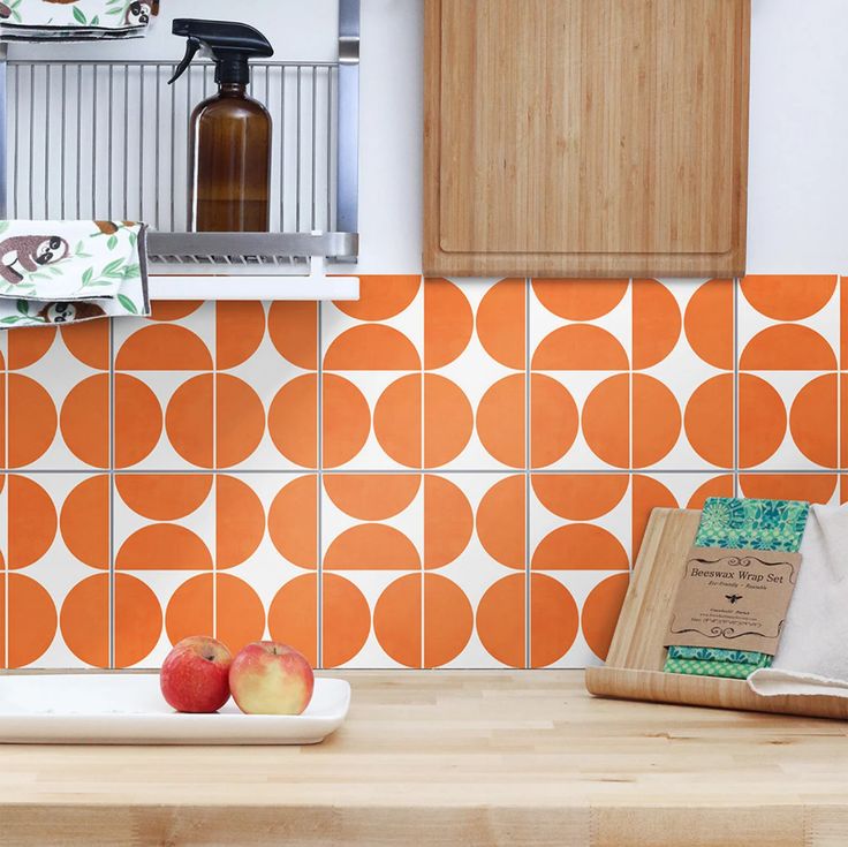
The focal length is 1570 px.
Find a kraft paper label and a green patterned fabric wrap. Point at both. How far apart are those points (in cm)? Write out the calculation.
Kraft paper label: at (733, 599), depth: about 151.0 cm
Green patterned fabric wrap: at (740, 536), depth: about 154.1 cm
Gap across the image: about 6.0 cm
Depth gap = 154.1 - 151.0 = 3.1 cm
Straight-line distance = sqrt(gap across the image^2 + depth gap^2) = sqrt(6.0^2 + 3.1^2) = 6.8 cm
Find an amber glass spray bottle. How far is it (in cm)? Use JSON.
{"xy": [228, 131], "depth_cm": 149.2}
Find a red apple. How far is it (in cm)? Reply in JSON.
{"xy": [271, 679], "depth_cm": 139.6}
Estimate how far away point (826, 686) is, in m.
1.409
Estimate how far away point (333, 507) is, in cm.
161.2
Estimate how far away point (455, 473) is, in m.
1.615
